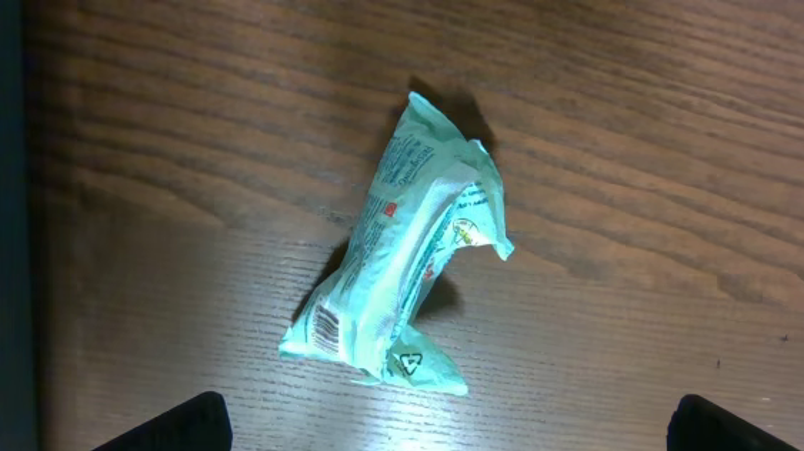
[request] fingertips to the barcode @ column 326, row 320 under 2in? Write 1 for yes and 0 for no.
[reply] 0
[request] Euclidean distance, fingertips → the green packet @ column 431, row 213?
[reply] Around 8.8cm to the green packet @ column 431, row 213.
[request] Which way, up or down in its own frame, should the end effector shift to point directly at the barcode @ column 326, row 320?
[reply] Go down.
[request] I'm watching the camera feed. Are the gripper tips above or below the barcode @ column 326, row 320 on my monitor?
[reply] In the image, the gripper tips are below the barcode @ column 326, row 320.
